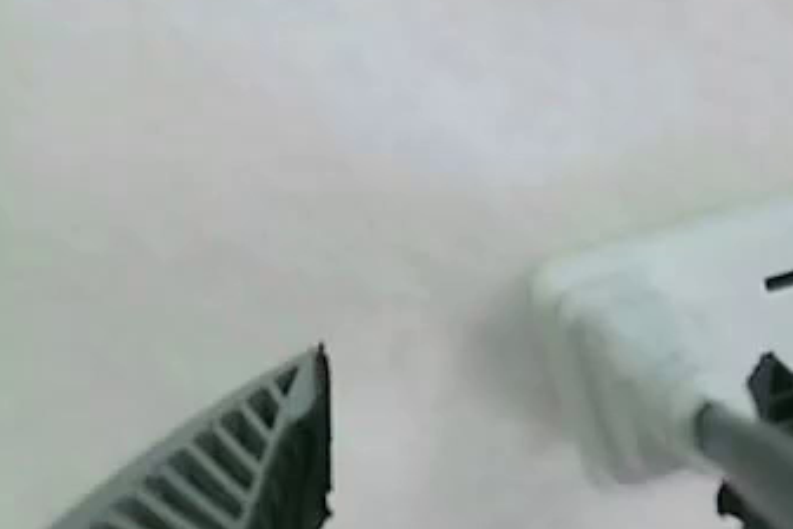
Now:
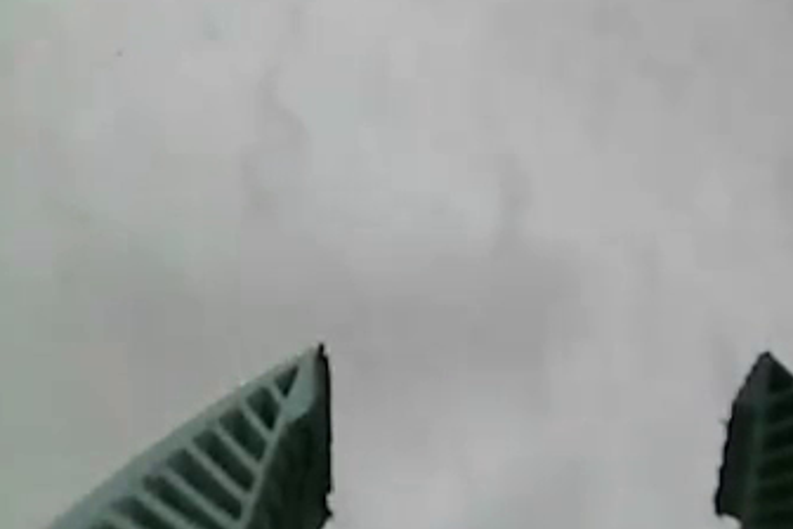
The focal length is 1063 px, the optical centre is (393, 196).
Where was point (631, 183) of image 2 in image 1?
out of view
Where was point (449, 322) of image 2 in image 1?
out of view
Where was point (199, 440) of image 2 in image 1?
on the gripper
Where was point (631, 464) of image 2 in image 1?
out of view
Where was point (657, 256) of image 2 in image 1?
out of view
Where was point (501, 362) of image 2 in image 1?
out of view
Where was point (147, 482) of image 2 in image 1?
on the gripper
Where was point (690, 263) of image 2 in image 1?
out of view
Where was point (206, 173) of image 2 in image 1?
out of view
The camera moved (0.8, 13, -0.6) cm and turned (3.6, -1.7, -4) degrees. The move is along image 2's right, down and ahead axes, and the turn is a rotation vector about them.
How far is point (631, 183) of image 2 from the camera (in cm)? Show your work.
Match in image 1: out of view, so can't triangulate
Depth by eye ≈ 15.1 cm
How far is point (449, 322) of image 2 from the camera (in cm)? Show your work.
Match in image 1: out of view, so can't triangulate
Depth by eye ≈ 15.4 cm
